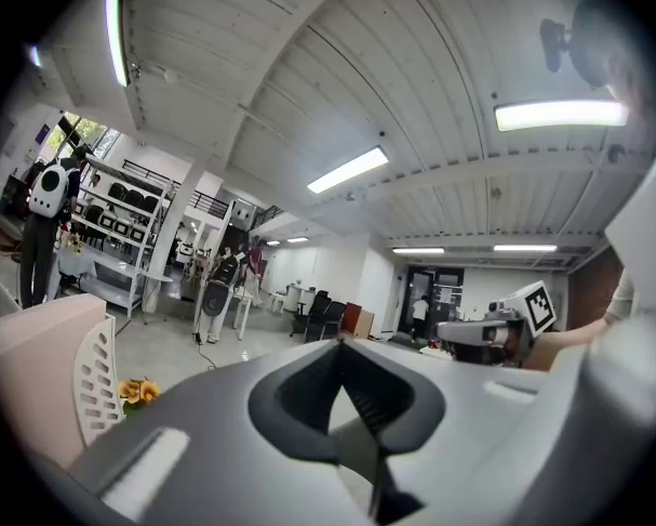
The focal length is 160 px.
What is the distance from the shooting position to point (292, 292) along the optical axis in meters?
4.581

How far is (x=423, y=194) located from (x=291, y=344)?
3488 millimetres

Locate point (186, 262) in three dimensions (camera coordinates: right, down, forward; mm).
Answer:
(-5623, -2, 5355)

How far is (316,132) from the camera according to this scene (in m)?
1.637

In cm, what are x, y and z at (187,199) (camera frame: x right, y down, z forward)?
(-240.7, -106.5, 219.7)

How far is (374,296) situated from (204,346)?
3.668 m

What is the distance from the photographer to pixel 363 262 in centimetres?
378.5

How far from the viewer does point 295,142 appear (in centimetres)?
185.2

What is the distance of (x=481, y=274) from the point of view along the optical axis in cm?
351.1

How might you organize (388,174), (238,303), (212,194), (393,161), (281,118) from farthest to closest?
(212,194), (238,303), (388,174), (393,161), (281,118)

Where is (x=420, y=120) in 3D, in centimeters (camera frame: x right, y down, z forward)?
(87.9, -137.1, 111.9)

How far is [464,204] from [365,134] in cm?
184.6

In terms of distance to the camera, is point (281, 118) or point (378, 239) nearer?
point (281, 118)

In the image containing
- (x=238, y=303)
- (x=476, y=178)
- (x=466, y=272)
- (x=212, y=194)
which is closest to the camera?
(x=476, y=178)

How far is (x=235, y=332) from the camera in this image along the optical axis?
2.582 metres

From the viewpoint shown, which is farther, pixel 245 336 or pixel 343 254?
pixel 343 254

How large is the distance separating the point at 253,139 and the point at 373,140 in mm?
1659

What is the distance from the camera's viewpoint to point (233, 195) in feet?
27.191

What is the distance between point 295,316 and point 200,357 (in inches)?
80.34

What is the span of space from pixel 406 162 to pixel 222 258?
8.735ft

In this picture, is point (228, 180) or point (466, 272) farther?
point (466, 272)

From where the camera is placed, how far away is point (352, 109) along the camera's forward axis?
1240mm

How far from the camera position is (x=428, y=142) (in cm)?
132.0
